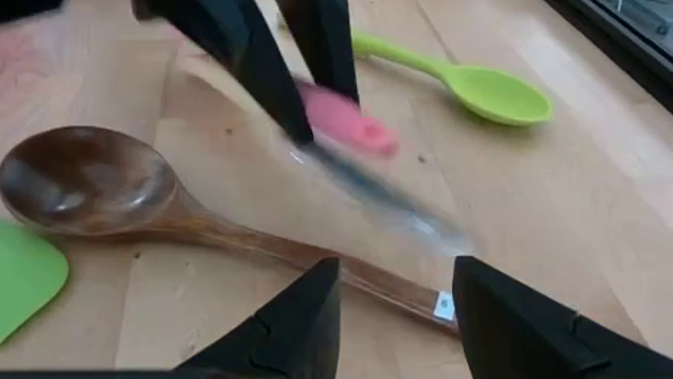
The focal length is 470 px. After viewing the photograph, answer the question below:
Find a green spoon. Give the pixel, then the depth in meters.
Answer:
(465, 77), 0.274 meters

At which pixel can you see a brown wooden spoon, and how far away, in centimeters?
(88, 180), 19.7 centimeters

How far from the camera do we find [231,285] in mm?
179

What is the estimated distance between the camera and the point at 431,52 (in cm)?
32.1

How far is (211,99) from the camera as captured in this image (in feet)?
0.881

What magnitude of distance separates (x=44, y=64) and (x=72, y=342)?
201 mm

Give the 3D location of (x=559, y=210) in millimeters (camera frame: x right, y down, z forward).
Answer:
(104, 10, 215)

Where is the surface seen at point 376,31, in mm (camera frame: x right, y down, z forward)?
(29, -115, 340)

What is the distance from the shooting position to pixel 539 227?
20.7 centimetres

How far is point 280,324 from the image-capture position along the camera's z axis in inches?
2.79

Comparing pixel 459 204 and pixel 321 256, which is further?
pixel 459 204

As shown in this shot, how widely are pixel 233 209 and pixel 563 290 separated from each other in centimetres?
14.2

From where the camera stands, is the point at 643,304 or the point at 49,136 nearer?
the point at 643,304

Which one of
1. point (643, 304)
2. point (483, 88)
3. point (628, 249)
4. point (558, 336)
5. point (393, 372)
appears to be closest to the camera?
point (558, 336)

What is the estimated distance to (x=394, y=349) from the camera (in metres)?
0.163

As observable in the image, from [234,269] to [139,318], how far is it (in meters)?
0.038

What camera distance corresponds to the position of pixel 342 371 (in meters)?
0.156

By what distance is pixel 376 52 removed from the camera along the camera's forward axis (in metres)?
0.303

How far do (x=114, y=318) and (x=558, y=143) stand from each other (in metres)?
0.229
